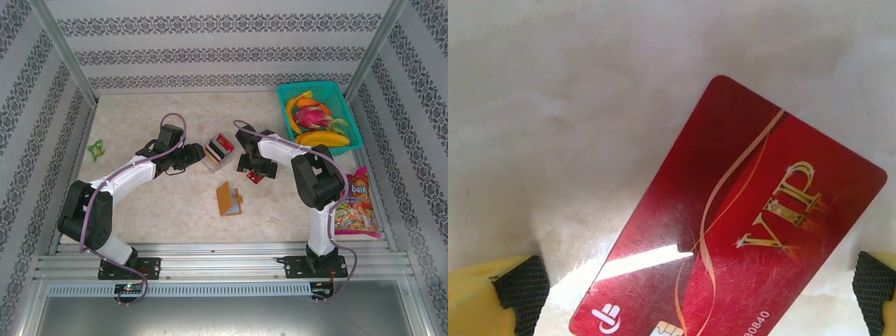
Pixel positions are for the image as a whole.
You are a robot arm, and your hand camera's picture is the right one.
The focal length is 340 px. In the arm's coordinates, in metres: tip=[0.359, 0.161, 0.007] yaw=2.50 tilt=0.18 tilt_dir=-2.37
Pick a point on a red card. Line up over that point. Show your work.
Red card: pixel (741, 224)
Going straight down, the gripper lands at: (700, 266)
Error right in the picture ≈ 0.011 m
Error up in the picture ≈ 0.012 m
Picture right, in the arm's axes = (cos(yaw), sin(yaw)) = (cos(2.50), sin(2.50)) = (-0.801, 0.598)
Picture up, in the arm's axes = (-sin(yaw), cos(yaw)) = (-0.598, -0.801)
Move = error right * picture right + error up * picture up = 0.011 * (-0.801, 0.598) + 0.012 * (-0.598, -0.801) = (-0.016, -0.003) m
Goal = tip + move = (0.359, 0.161) + (-0.016, -0.003) = (0.343, 0.158) m
Distance to move = sqrt((-0.016)^2 + (-0.003)^2) = 0.016 m
Lined up before moving (within 0.02 m)? 0.016 < 0.02, so yes
